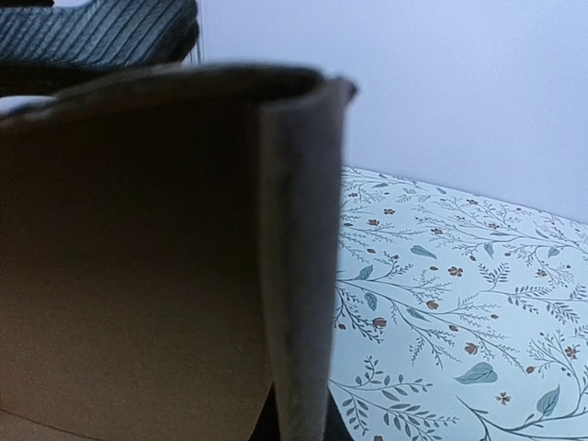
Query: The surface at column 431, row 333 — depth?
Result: The depth is 0.219 metres.
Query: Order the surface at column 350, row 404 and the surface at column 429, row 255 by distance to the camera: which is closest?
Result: The surface at column 350, row 404 is the nearer one.
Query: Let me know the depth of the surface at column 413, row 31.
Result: Around 0.409 metres.
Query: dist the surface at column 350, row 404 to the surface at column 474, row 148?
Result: Close to 0.476 metres.
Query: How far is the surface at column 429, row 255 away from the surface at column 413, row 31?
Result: Around 0.351 metres.
